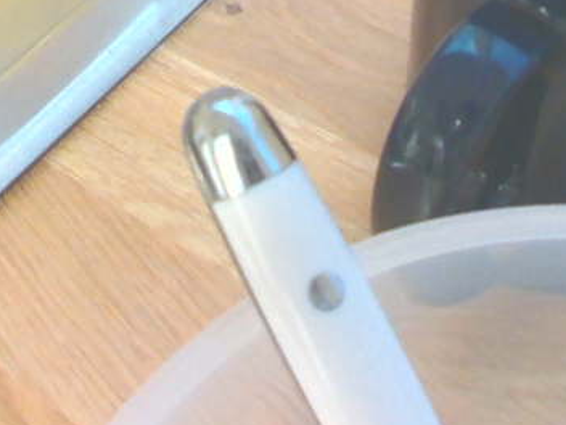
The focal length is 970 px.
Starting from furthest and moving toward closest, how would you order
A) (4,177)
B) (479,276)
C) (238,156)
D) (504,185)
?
(4,177) > (504,185) > (479,276) > (238,156)

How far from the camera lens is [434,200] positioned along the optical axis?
0.620 ft

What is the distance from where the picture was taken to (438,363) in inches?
6.96

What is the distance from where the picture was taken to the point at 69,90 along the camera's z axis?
28.0cm

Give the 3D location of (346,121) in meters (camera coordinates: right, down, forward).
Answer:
(0.018, -0.026, 0.275)

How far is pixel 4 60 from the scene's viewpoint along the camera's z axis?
0.950 feet

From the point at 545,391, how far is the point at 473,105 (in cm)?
5.5

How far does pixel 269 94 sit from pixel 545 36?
0.368 ft

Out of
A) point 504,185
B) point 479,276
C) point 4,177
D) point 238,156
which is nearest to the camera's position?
point 238,156

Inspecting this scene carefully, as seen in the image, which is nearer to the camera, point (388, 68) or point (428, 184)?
point (428, 184)

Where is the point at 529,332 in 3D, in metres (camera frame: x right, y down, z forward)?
(0.043, 0.021, 0.174)

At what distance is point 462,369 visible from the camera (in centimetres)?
18.0

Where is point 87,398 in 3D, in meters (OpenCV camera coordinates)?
(-0.046, 0.044, 0.229)

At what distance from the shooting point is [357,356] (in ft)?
0.43

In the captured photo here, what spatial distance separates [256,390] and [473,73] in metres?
0.07

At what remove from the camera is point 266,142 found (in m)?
0.13

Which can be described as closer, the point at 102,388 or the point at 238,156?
the point at 238,156

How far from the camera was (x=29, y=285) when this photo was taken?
0.25 metres

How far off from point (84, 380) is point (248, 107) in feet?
0.41

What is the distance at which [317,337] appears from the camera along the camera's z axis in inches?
5.14

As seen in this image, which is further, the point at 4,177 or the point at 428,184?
the point at 4,177

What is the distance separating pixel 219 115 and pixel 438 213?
76mm

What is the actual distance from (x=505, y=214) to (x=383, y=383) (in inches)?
1.53
